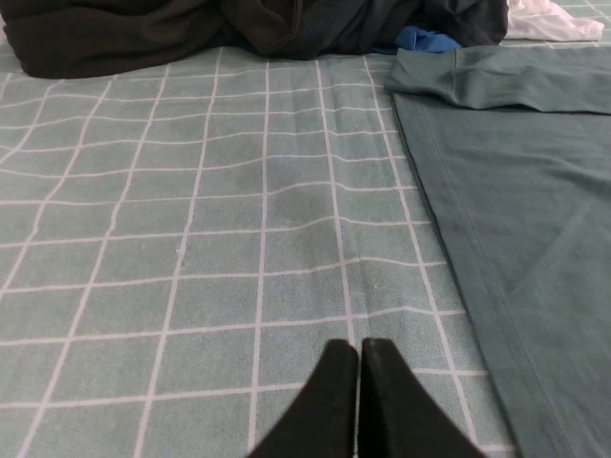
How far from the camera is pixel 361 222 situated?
361 mm

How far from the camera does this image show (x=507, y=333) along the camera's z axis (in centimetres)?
28.4

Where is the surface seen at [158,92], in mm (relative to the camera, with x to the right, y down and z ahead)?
(-130, -122, 528)

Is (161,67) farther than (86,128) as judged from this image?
Yes

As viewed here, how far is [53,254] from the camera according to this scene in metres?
0.357

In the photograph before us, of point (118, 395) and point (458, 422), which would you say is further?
point (118, 395)

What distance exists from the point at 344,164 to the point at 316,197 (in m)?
0.047

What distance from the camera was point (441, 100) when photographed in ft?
1.595

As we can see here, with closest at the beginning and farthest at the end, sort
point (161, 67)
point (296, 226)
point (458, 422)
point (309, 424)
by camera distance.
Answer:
point (309, 424) < point (458, 422) < point (296, 226) < point (161, 67)

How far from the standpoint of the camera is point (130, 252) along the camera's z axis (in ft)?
1.159

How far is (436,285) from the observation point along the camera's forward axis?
316 mm

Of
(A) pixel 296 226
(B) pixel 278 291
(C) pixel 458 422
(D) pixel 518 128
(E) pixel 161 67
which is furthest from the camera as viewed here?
(E) pixel 161 67

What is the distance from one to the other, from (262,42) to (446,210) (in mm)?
279

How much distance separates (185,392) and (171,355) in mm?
25

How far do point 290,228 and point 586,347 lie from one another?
0.181 meters

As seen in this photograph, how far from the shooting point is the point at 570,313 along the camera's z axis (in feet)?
0.958

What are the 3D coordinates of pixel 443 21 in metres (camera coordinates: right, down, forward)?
(0.132, -0.199, 0.546)

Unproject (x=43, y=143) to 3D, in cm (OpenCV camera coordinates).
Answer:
(-20.1, -6.6, 46.3)

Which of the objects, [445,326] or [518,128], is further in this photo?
[518,128]

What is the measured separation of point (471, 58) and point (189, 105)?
0.846 feet

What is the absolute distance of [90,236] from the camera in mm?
367

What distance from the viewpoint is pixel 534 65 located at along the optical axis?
0.534m

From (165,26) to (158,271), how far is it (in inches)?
12.21
